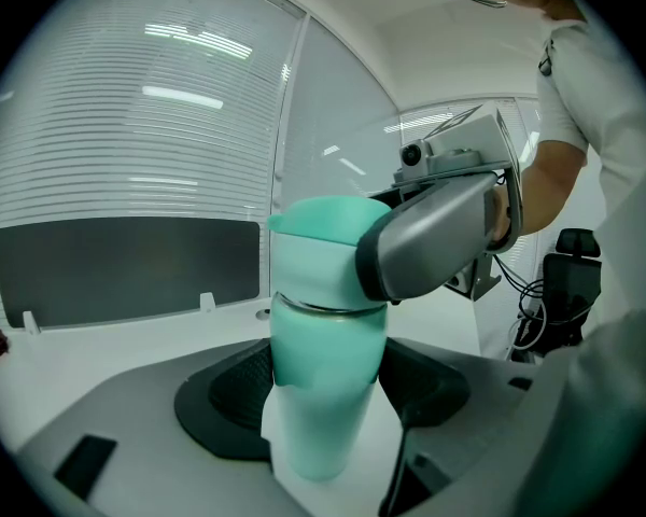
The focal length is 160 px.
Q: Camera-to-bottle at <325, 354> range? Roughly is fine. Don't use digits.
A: six centimetres
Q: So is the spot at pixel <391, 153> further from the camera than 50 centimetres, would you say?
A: yes
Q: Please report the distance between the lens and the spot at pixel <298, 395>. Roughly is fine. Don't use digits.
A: seven centimetres
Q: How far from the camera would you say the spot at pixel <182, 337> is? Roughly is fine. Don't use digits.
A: twenty-six centimetres
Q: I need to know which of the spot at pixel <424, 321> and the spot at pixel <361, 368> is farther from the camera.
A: the spot at pixel <424, 321>
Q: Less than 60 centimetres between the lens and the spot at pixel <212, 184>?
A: yes
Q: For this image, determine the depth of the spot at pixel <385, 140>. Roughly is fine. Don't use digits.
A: one hundred nine centimetres
